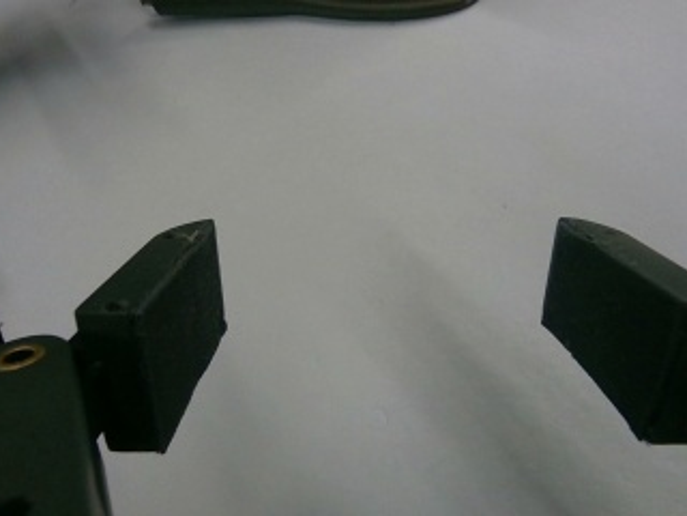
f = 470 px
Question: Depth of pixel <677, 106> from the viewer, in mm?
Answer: 178 mm

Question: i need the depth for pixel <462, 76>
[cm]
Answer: 21.7 cm

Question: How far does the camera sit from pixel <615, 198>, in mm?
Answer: 164 mm

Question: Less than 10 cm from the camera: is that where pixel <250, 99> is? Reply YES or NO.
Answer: NO

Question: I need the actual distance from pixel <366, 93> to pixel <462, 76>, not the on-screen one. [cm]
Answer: 4.6 cm

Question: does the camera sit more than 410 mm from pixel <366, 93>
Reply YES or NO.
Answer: NO

